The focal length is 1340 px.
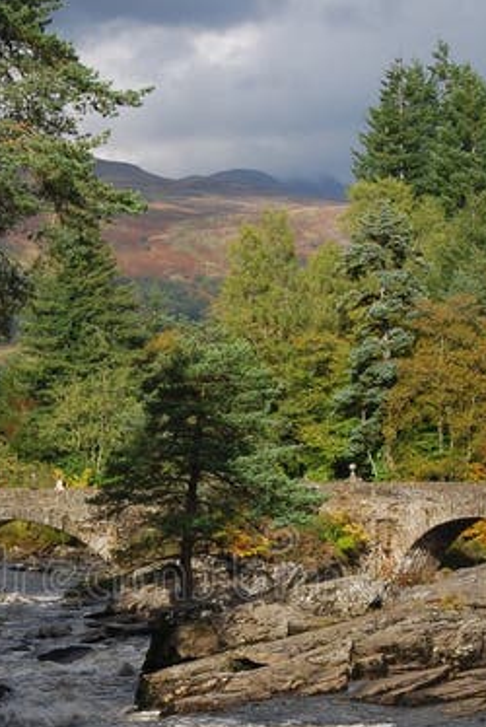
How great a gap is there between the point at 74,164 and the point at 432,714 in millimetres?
16351

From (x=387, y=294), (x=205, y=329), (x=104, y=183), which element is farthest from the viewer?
(x=387, y=294)

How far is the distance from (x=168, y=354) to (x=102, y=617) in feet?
53.9

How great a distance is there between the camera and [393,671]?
37.8m

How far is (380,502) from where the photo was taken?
203 feet

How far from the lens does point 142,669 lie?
40.0 meters

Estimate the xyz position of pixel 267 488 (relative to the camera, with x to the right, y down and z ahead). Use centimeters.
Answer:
(81, 420, 4484)

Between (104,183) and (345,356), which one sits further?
(345,356)

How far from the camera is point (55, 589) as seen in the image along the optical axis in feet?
241

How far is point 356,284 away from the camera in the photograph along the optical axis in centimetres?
7836

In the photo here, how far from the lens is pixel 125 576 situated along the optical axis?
65306 millimetres

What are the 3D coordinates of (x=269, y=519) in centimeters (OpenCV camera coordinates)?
(93, 550, 4706)

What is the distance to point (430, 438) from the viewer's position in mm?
76179

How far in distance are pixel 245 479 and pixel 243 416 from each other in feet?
6.76

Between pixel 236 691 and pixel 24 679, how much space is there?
8.47 metres

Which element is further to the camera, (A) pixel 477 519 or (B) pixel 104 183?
(A) pixel 477 519

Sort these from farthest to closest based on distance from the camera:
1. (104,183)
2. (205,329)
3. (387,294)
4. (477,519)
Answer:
(387,294) → (477,519) → (205,329) → (104,183)

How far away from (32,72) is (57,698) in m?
17.7

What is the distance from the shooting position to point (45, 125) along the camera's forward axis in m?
29.6

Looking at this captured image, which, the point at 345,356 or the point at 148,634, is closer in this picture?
the point at 148,634

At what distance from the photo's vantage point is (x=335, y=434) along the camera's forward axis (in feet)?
260

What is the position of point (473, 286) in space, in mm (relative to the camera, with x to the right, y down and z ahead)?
(13453, -4342, 80664)

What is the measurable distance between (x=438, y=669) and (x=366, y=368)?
4110 centimetres
